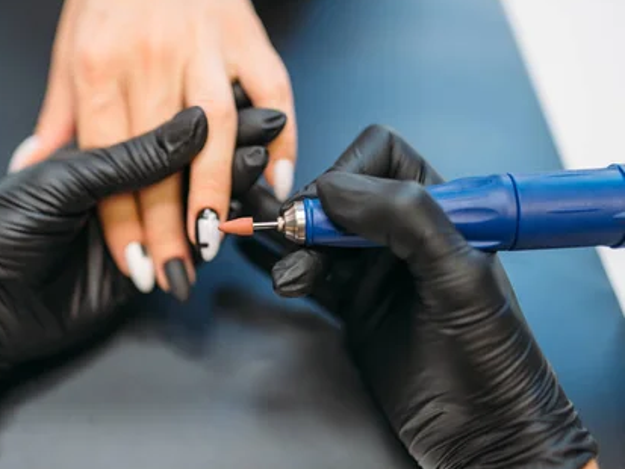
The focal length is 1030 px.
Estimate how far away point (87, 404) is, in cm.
51.8
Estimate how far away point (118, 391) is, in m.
0.521
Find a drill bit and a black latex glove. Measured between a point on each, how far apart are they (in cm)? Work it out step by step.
Drill bit: at (248, 226), depth: about 47.0 cm
Black latex glove: at (32, 262), depth: about 52.6 cm
Gap in the image plane: about 10.8 cm
Depth gap = 52.6 - 47.0 = 5.6 cm
Total distance = sqrt(gap in the image plane^2 + depth gap^2) = sqrt(10.8^2 + 5.6^2) = 12.2 cm
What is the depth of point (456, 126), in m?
0.610
